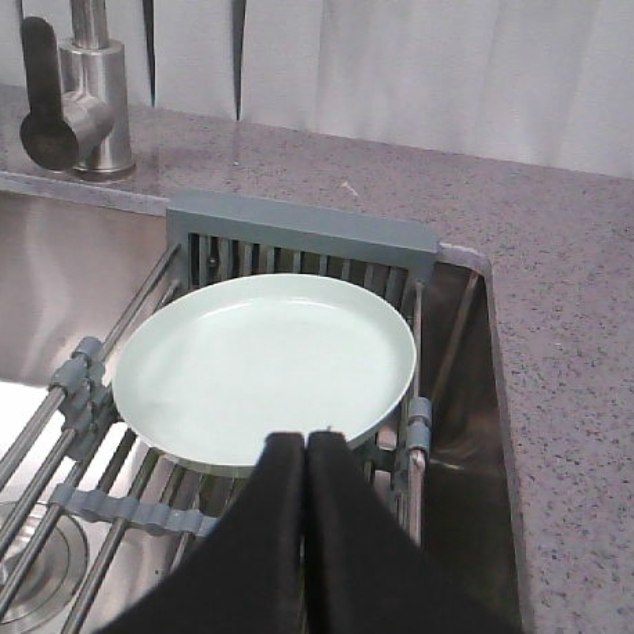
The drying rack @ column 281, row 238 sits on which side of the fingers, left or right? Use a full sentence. With respect to the fingers, the drying rack @ column 281, row 238 is located on the left.
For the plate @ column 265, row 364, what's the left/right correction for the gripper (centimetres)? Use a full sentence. The lateral move that lines the hand up with the plate @ column 265, row 364 is 2.4 centimetres to the left.
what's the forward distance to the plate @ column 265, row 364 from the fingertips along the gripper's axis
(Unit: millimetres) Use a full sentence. Along the gripper's pointing direction, the plate @ column 265, row 364 lies ahead of the fingertips by 296 millimetres.
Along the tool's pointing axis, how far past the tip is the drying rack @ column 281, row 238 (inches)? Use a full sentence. Looking down the gripper's axis, the fingertips are behind the drying rack @ column 281, row 238 by 14.6 inches.
